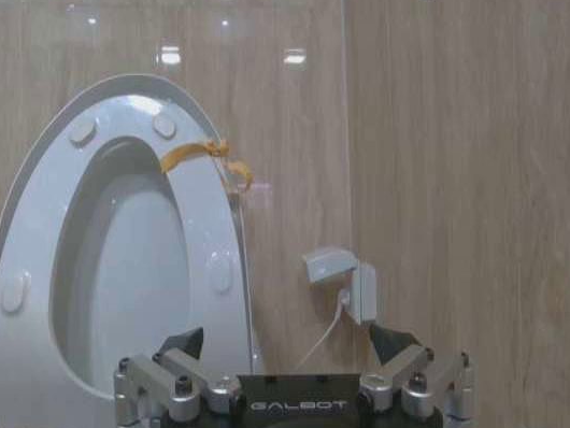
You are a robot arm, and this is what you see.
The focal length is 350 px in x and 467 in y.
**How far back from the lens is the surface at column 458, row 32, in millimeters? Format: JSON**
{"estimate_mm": 449}

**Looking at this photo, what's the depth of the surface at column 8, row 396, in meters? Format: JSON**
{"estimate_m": 0.430}

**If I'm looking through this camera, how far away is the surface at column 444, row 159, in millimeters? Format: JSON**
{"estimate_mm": 482}

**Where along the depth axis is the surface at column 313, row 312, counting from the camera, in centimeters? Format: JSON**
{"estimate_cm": 83.8}

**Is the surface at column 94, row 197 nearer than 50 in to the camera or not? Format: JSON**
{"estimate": true}

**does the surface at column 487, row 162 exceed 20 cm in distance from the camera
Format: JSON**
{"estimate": true}

